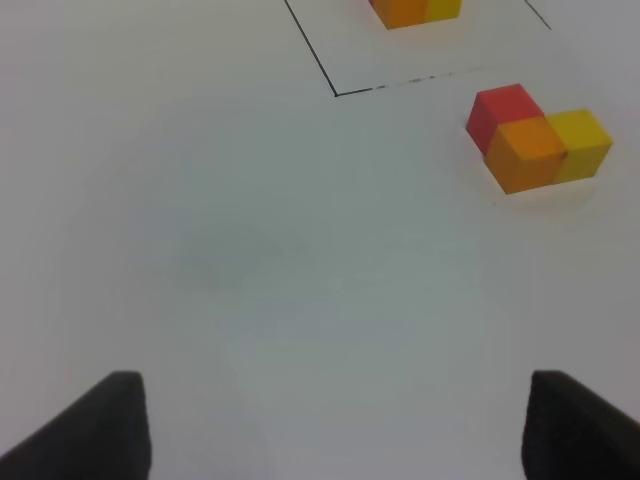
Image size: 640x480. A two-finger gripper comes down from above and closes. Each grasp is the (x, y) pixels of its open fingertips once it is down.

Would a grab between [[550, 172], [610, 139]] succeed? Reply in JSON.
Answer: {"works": false, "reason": "finger_hits_object"}

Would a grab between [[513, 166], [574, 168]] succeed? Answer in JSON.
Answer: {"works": false, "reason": "too_narrow"}

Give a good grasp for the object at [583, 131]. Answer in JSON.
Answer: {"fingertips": [[485, 164], [602, 171]]}

